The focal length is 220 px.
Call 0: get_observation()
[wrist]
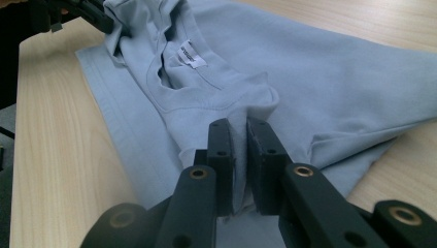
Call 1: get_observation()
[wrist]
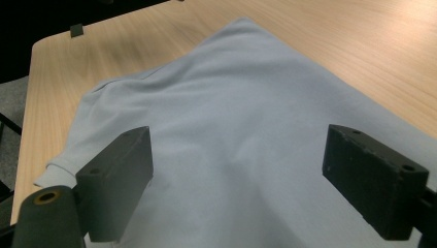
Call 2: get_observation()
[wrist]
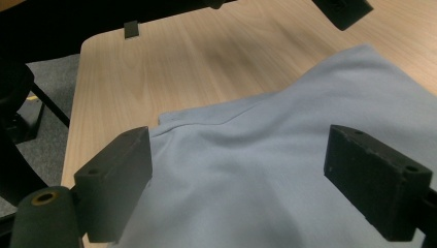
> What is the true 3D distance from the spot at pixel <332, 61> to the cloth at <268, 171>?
Looks like 12 cm.
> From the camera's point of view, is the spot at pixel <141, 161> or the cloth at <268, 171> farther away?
The cloth at <268, 171> is further away.
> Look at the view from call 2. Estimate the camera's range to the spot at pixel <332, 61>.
I'd say 20 cm.
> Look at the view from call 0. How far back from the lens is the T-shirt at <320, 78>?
Approximately 19 cm.
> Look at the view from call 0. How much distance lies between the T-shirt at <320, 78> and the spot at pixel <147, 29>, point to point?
About 22 cm.
